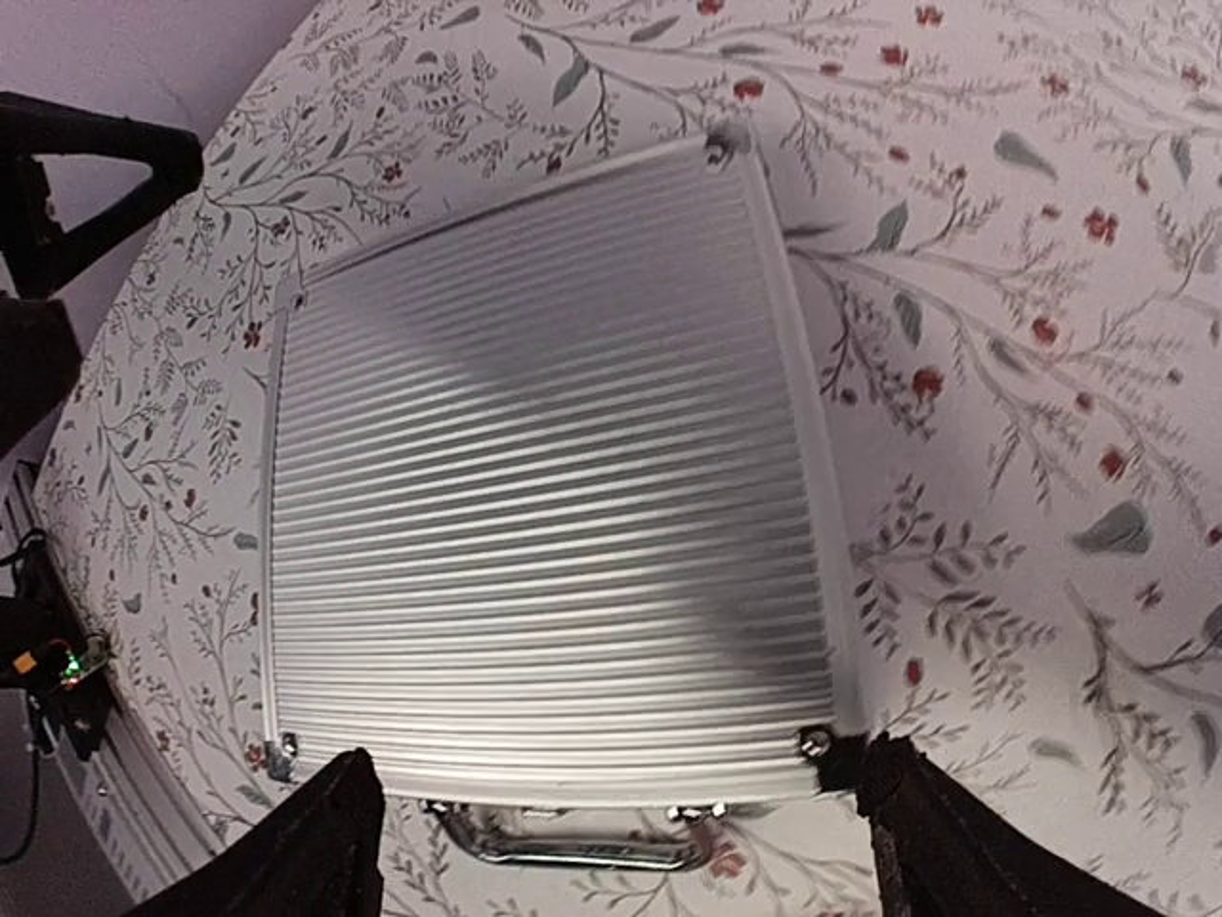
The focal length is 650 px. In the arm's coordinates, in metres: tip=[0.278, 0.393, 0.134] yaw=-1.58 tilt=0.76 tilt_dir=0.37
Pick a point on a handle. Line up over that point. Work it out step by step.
Handle: at (499, 849)
Spot straight below the gripper: (709, 723)
Offset right in the image ≈ -0.094 m
Offset up in the image ≈ -0.065 m
Image right, in the arm's axes = (cos(yaw), sin(yaw)) = (cos(-1.58), sin(-1.58)) = (-0.009, -1.000)
Image up, in the arm's axes = (-sin(yaw), cos(yaw)) = (1.000, -0.009)
Move = offset right · image right + offset up · image up = -0.094 · (-0.009, -1.000) + (-0.065) · (1.000, -0.009) = (-0.064, 0.095) m
Target = tip + move = (0.278, 0.393) + (-0.064, 0.095) = (0.214, 0.488) m
Distance to move = √((-0.064)² + 0.095²) = 0.115 m
Already lined up (within 0.02 m)? 0.115 ≥ 0.02, so no
